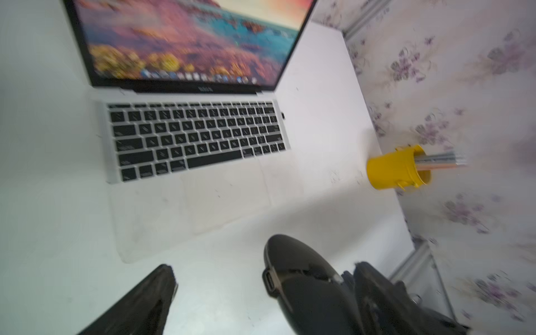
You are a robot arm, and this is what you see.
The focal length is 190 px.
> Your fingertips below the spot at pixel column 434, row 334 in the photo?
No
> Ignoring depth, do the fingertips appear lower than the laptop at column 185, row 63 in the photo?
Yes
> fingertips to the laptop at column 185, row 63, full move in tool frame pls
Left 4.5 inches, then up 3.5 inches, then forward 9.4 inches
